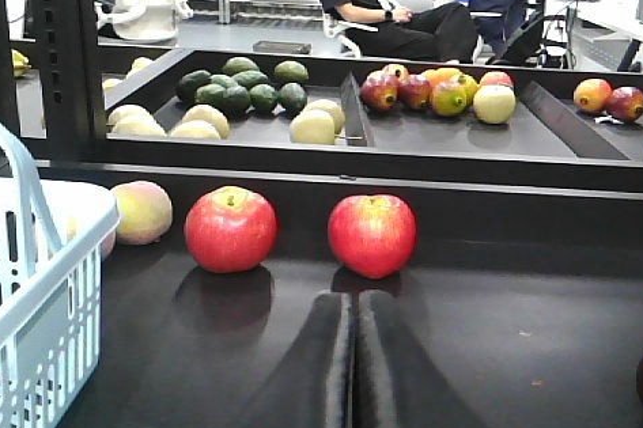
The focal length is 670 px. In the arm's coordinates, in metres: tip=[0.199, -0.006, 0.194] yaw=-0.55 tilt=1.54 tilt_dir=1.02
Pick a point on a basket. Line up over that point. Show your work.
Basket: pixel (10, 328)
Where the gripper would land: below the image
Gap right in the image ≈ -0.174 m
Gap up in the image ≈ 0.215 m
Image right, in the arm's axes = (cos(yaw), sin(yaw)) = (cos(-0.55), sin(-0.55)) = (0.853, -0.523)
Image up, in the arm's axes = (-sin(yaw), cos(yaw)) = (0.523, 0.853)
Move = gap right × image right + gap up × image up = -0.174 × (0.853, -0.523) + 0.215 × (0.523, 0.853) = (-0.036, 0.274) m
New position = tip + move = (0.199, -0.006) + (-0.036, 0.274) = (0.163, 0.268) m
Distance to move = √((-0.036)² + 0.274²) = 0.276 m
Lined up before moving (within 0.02 m)? 0.276 ≥ 0.02, so no
